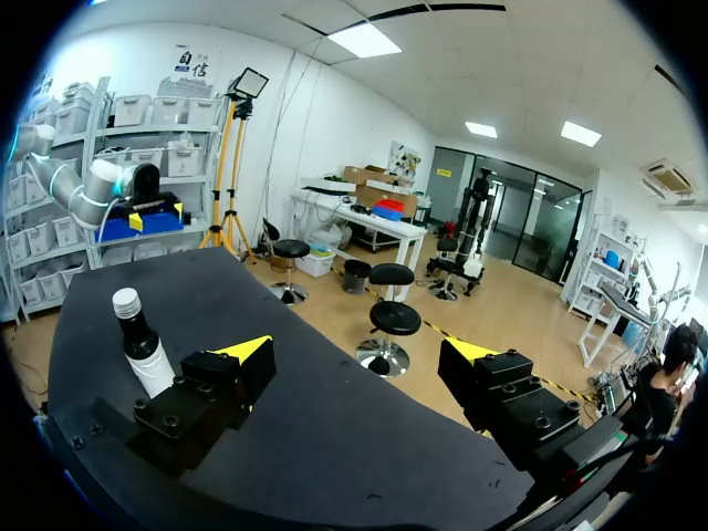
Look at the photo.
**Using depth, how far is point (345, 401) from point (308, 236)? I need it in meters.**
2.755 meters

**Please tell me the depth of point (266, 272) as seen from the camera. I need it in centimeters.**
Roughly 228.8 centimeters.

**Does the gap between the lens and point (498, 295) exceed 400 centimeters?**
Nope

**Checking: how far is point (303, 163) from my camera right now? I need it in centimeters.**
I'd estimate 260.7 centimeters.

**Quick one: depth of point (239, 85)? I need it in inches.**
Maybe 42.8 inches.

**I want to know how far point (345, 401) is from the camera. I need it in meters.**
It's about 0.335 meters away.

